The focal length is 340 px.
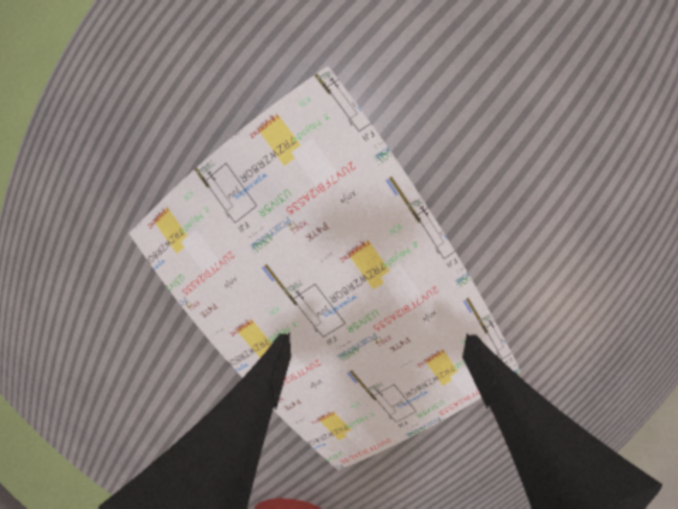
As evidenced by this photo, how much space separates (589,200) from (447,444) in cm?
23.6

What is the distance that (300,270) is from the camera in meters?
0.209

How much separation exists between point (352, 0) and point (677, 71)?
301 mm

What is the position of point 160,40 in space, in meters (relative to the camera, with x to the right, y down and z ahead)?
(-0.128, -0.152, 0.189)

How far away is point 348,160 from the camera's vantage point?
19.2 centimetres

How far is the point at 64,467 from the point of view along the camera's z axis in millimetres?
1470

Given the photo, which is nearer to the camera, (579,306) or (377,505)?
(579,306)

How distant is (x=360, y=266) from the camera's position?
0.681ft

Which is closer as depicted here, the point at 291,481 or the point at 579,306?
the point at 579,306

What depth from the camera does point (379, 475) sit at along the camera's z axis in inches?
10.84

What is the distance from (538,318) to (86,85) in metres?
0.399

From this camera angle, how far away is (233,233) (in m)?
0.205

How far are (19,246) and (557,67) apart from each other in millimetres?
486

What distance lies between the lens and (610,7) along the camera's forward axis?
0.165 meters

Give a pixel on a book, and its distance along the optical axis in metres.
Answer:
(324,273), 0.209 metres

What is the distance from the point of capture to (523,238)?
217mm

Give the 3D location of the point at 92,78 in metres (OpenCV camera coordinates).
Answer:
(-0.193, -0.137, 0.195)

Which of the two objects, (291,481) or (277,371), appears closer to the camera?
(277,371)
